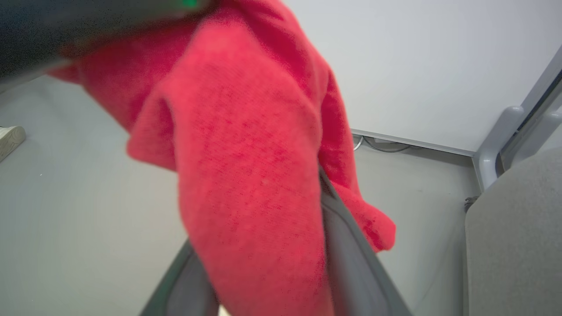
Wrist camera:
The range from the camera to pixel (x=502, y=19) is 40.2 cm.
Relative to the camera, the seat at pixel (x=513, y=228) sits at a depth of 28.7 cm.
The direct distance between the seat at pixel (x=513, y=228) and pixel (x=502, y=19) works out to 41.7 cm.
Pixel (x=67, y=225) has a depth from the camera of 65.8 cm.
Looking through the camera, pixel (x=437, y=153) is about 72.4 cm away.
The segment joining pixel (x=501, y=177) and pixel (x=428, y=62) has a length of 30.8 cm.
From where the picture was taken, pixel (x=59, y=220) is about 67.5 cm away.
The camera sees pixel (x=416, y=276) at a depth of 47.1 cm.
